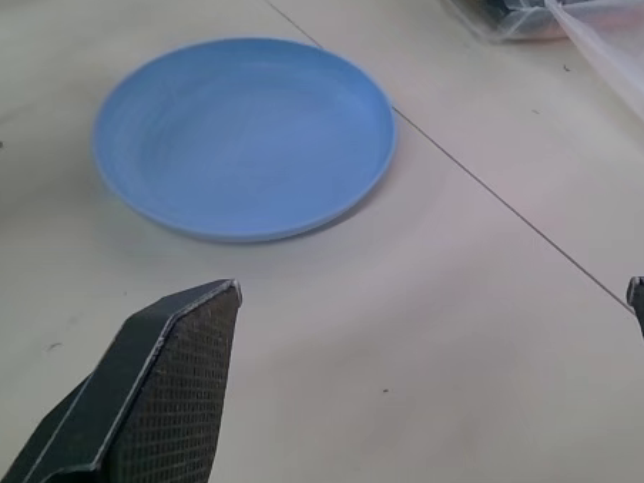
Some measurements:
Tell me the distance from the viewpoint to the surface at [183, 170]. 37.1 centimeters
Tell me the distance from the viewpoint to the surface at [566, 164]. 39.9 centimeters
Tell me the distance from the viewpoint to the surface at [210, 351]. 8.7 centimeters
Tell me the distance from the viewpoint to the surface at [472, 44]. 47.9 centimeters
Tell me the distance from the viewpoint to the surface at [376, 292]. 32.0 centimeters
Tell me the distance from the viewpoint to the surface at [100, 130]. 36.4 centimeters
